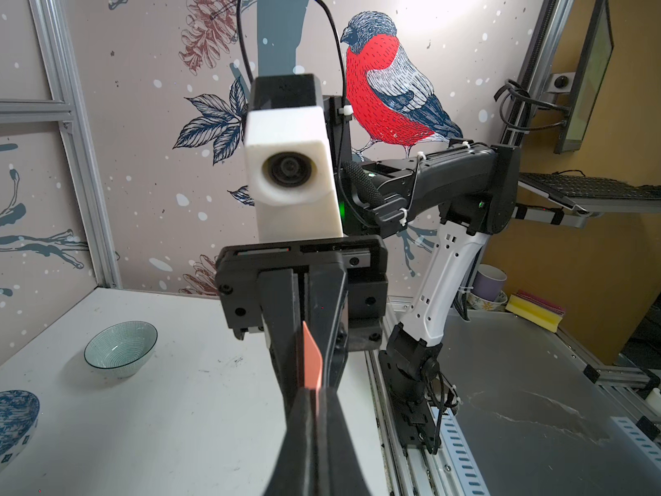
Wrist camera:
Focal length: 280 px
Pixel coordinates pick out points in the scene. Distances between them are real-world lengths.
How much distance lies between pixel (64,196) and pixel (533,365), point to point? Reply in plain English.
The distance of pixel (64,196) from pixel (533,365) is about 1.204 metres.
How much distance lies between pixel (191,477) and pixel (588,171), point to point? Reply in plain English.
The distance of pixel (191,477) from pixel (588,171) is about 1.100 metres.
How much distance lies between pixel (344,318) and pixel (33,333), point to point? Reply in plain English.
The distance of pixel (344,318) from pixel (33,333) is about 0.809 metres.
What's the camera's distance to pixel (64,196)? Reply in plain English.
Looking through the camera, pixel (64,196) is about 0.662 metres away.
